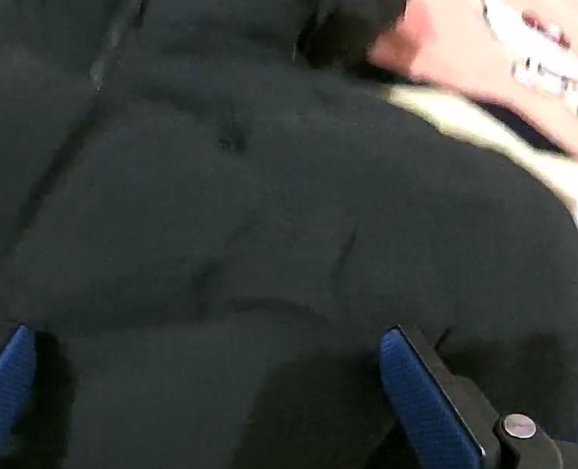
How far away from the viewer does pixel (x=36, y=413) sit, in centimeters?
It's 9.1 centimeters away.

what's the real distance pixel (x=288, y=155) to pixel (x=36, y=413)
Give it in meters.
My estimate is 0.104 meters.

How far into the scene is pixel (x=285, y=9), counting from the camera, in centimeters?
About 24.5 centimeters.

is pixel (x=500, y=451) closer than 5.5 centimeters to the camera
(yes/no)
No

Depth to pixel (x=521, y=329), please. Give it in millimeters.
128 millimeters or so.

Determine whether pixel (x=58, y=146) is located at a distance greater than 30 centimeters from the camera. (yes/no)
No

